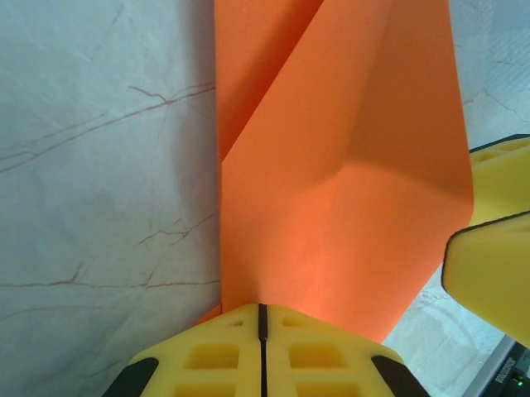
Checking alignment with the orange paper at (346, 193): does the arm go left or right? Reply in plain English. From what I can see, right.
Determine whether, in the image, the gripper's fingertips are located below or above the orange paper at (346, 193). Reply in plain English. The gripper's fingertips appear below the orange paper at (346, 193) in the image.
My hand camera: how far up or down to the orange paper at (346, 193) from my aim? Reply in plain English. Estimate: 2.9 centimetres up.
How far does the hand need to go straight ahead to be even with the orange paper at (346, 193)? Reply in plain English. Still 2.4 centimetres.
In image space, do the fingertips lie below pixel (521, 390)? No.
